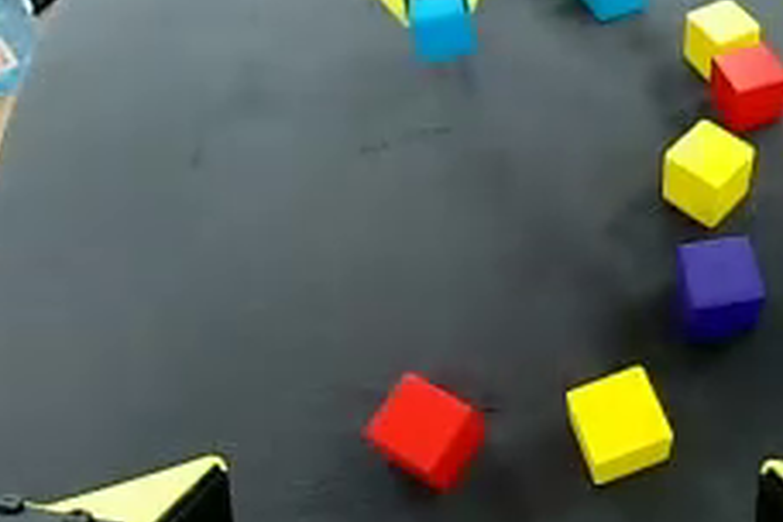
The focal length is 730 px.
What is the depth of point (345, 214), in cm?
36.0
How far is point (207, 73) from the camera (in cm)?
45.2
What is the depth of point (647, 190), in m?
0.34
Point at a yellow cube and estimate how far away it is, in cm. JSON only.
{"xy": [619, 424], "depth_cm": 24.6}
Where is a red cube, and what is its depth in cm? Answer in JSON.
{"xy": [424, 430], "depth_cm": 25.5}
